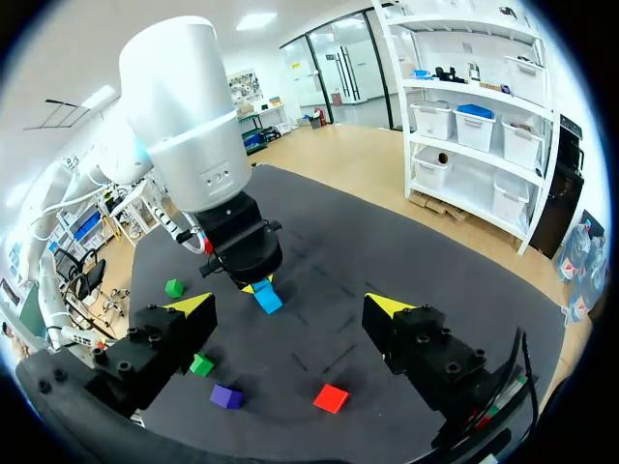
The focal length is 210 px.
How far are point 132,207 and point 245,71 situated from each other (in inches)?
135.67

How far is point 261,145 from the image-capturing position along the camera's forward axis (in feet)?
12.777

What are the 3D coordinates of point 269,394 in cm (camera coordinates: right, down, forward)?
(-3.7, 23.3, 20.6)

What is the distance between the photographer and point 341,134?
3.348 meters

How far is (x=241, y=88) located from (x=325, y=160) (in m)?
2.658

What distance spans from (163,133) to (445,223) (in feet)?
5.409

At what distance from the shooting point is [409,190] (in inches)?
59.81

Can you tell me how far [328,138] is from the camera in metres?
3.331

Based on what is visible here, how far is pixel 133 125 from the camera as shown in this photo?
0.121 m

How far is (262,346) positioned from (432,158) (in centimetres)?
159.4

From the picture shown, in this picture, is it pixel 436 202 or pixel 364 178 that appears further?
pixel 364 178

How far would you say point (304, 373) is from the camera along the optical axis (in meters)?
0.225

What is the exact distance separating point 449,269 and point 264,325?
32.7 cm

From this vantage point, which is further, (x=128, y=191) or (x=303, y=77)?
(x=303, y=77)

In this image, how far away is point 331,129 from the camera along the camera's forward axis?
3.773 meters

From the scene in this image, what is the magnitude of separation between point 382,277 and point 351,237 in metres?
0.116

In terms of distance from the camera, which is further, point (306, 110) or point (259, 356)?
point (306, 110)

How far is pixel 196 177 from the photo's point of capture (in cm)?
16.0

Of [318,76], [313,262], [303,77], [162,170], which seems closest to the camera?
[162,170]

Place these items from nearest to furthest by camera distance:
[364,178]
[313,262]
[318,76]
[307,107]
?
[313,262] < [364,178] < [318,76] < [307,107]

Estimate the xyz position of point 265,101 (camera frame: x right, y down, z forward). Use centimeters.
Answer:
(-67.2, -271.1, 388.7)

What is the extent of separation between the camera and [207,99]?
132 mm

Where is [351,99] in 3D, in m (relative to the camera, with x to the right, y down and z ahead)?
(1.108, -2.517, 3.418)
